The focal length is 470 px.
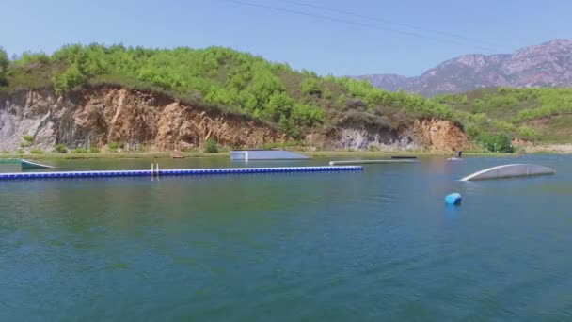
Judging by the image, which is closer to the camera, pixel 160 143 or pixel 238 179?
pixel 238 179

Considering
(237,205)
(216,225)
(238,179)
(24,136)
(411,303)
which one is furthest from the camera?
(24,136)

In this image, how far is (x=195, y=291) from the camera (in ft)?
35.3

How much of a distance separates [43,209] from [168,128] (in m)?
56.2

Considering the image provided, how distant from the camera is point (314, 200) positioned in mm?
25875

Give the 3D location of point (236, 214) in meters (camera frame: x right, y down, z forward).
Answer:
(-2.20, 2.36, 20.91)

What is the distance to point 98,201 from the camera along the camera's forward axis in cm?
2470

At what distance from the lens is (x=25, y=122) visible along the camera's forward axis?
69.6 metres

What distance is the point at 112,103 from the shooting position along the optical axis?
7494 centimetres

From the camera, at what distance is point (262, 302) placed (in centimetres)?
1016

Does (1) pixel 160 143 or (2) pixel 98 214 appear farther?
(1) pixel 160 143

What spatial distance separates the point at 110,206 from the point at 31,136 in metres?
53.7

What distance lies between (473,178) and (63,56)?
70339 mm

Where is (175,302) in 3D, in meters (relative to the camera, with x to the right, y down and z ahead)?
(-2.37, 3.03, 10.07)

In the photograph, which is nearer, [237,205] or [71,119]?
[237,205]

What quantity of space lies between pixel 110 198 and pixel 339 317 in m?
20.0

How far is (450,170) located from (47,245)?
4181 centimetres

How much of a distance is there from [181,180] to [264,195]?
1120 centimetres

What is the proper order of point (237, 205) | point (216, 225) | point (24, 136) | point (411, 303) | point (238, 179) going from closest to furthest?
point (411, 303)
point (216, 225)
point (237, 205)
point (238, 179)
point (24, 136)

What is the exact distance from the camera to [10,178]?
36.3 metres

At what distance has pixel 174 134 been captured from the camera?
77750mm

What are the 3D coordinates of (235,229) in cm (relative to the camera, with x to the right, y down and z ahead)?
(-188, 255, 1755)

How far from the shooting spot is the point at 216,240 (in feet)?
51.5
